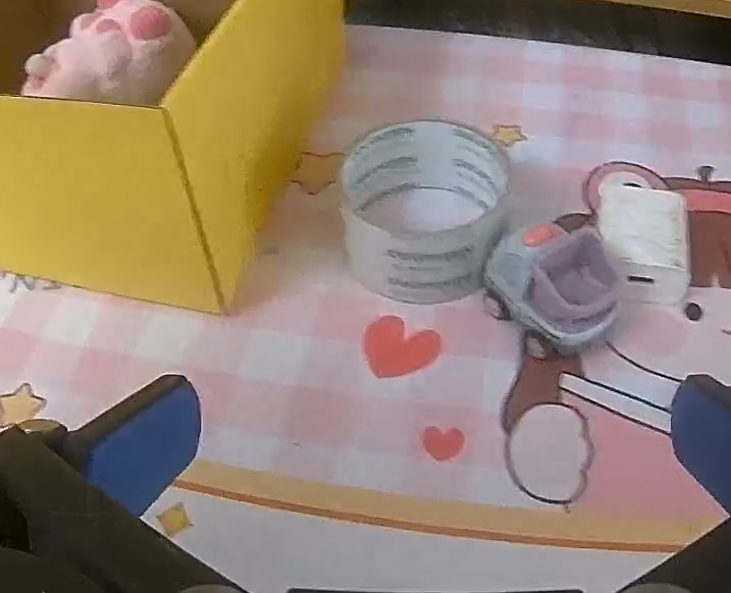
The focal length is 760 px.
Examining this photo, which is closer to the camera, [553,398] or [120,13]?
[553,398]

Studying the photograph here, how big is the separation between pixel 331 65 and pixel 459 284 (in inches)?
7.16

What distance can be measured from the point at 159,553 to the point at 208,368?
0.268m

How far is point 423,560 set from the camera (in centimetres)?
26.9

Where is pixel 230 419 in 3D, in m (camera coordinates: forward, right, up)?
(0.314, -0.057, -0.052)

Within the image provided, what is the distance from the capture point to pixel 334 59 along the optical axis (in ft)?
1.477

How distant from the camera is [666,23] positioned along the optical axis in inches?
22.06

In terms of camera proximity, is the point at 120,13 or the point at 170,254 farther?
the point at 120,13

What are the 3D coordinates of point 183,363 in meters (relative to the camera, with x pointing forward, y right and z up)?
(0.333, -0.081, -0.031)

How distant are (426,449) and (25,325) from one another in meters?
0.204

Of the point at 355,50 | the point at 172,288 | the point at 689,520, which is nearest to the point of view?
the point at 689,520

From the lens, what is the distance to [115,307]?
35.6 centimetres

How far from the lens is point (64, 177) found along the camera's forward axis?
0.980 ft

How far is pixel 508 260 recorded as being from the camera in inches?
12.54

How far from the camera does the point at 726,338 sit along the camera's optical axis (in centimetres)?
31.9

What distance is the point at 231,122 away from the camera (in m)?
0.317

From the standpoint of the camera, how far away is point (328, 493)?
29.0 cm

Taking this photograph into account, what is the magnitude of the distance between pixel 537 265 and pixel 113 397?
0.191m

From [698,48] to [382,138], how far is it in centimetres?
35.6

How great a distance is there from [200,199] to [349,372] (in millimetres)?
96

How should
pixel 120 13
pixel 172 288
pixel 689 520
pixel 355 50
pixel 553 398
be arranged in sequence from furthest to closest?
pixel 355 50 → pixel 120 13 → pixel 172 288 → pixel 553 398 → pixel 689 520

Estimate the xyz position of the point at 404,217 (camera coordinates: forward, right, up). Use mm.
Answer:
(385, 19, 40)

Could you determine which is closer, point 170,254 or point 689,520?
point 689,520
